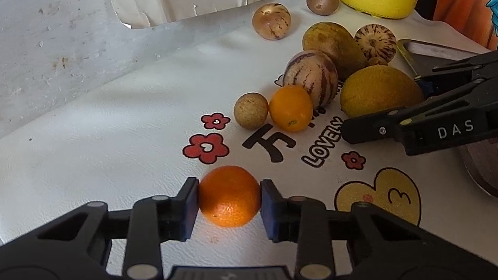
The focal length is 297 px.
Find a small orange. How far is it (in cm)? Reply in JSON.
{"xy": [229, 195], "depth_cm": 13.7}
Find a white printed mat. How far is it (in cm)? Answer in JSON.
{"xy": [99, 157], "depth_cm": 19.0}
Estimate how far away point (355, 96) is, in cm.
21.1
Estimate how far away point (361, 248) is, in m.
0.073
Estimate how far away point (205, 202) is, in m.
0.140
